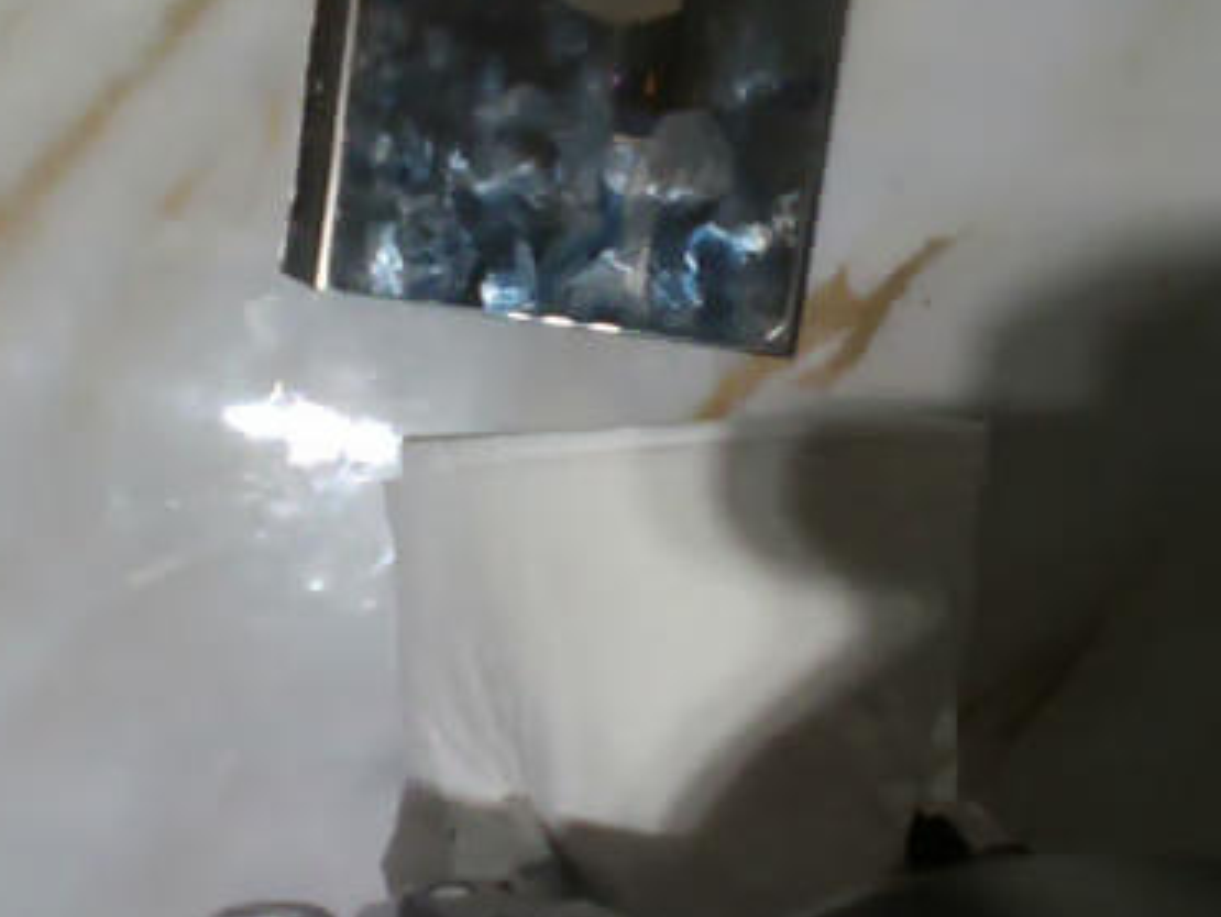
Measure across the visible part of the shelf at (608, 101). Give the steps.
Real size ≈ 10.1 cm
Edges: (313, 60), (826, 132)
Size in pixels = √((826 − 313)² + (132 − 60)²) = 518 px
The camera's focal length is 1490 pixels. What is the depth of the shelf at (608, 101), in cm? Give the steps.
Depth = focal length × real size / size in pixels = 1490 × 10.1 / 518 = 29.1 cm
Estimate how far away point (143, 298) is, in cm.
29.9
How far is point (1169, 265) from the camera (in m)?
0.290
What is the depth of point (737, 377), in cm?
29.5
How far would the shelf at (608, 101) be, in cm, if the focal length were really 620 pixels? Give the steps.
Depth = focal length × real size / size in pixels = 620 × 10.1 / 518 = 12.1 cm
